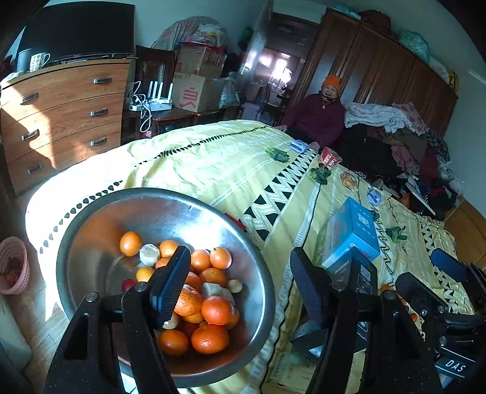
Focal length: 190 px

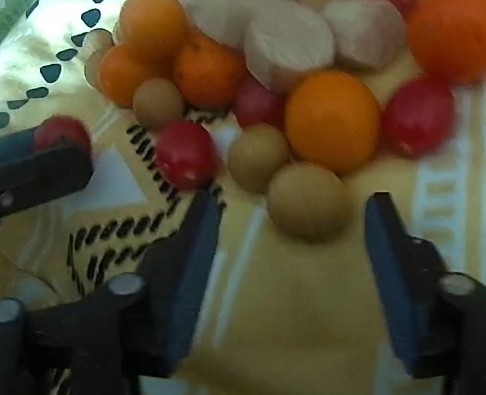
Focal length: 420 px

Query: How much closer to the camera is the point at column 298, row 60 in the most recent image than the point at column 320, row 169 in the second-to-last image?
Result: 671 mm
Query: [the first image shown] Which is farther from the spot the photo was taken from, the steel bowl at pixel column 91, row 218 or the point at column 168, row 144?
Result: the point at column 168, row 144
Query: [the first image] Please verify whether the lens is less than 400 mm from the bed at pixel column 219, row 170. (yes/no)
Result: no
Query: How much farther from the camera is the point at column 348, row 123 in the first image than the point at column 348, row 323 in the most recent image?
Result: 1223 mm
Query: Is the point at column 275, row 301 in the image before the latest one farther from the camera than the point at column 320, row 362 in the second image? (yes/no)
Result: yes
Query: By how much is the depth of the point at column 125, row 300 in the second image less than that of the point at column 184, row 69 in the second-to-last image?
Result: 1150 mm
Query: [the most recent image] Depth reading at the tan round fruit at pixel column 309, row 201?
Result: about 127 mm
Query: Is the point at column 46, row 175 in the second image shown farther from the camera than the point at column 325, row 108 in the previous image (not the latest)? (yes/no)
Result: no
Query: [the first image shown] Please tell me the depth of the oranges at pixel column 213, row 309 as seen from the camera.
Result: about 182 mm
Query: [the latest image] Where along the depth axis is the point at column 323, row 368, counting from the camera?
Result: about 111 mm
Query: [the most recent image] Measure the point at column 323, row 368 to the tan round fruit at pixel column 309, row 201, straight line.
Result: about 51 mm
